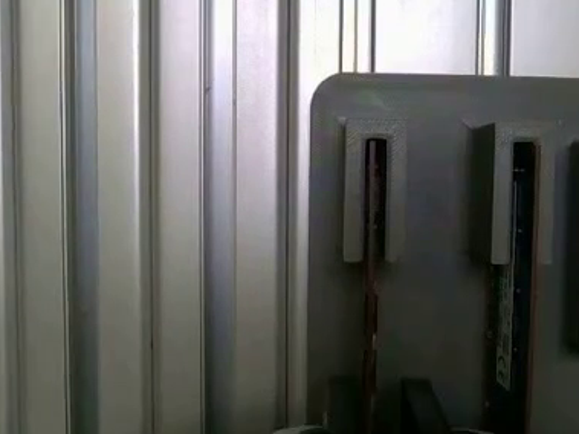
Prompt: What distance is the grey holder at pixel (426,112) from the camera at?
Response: It's roughly 162 millimetres from the lens.

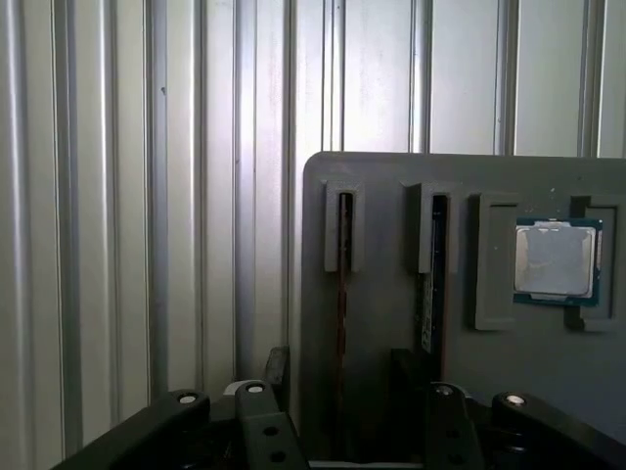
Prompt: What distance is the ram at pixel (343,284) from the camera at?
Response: It's roughly 160 millimetres from the lens.

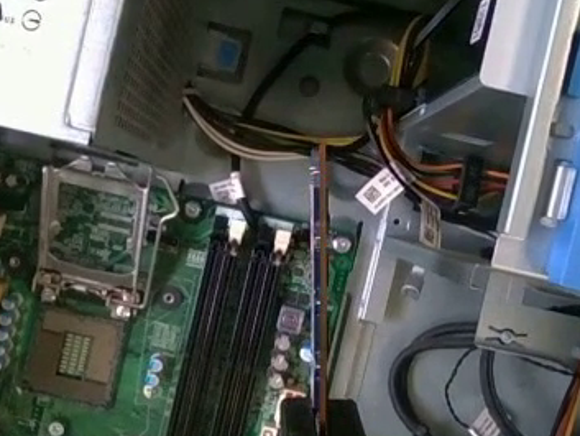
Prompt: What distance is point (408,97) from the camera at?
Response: It's roughly 246 millimetres from the lens.

